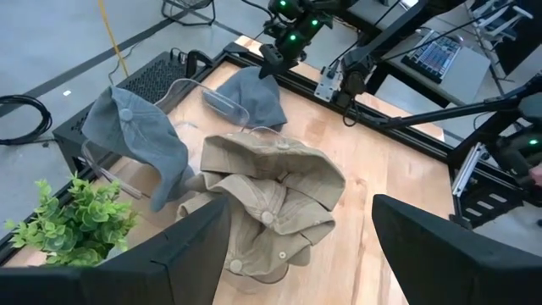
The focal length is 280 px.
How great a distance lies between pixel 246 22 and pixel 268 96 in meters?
2.587

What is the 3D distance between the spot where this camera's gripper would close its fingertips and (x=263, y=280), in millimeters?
280

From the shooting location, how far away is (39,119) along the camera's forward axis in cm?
143.4

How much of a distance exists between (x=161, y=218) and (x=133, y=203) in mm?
55

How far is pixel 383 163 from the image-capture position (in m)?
0.722

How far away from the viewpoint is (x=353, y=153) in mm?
710

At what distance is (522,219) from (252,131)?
8.286 feet

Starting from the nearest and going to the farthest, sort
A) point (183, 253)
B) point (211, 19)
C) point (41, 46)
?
point (183, 253) → point (41, 46) → point (211, 19)

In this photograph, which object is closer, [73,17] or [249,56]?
[249,56]

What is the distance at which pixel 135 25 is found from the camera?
2.293 metres

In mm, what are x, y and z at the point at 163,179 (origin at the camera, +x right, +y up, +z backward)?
(-135, -29, -336)

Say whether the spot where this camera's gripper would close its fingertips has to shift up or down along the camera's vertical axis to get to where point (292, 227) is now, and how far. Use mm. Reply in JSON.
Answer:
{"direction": "down", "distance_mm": 75}

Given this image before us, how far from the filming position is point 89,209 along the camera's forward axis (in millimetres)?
294

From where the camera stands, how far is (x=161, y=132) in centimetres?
37.3

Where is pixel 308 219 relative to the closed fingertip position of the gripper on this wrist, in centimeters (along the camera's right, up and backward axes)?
(3.6, -6.4, -24.8)

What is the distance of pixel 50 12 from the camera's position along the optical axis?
2087 mm

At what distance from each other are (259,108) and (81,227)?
0.452m

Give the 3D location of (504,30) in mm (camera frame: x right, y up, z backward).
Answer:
(3171, 1708, -3723)

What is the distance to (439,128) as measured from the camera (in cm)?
90.2

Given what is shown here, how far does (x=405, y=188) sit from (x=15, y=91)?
2.056 meters

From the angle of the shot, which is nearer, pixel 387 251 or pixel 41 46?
pixel 387 251

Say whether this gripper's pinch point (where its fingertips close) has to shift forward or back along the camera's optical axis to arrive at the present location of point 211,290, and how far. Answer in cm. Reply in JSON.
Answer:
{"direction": "back", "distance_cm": 2.5}

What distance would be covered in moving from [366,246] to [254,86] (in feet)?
1.468

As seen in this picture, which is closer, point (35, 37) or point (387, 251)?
point (387, 251)

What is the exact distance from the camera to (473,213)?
34.08 inches

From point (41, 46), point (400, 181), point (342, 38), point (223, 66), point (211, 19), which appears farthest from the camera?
point (342, 38)

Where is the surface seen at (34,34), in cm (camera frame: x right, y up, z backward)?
(-166.4, 84.3, -189.1)
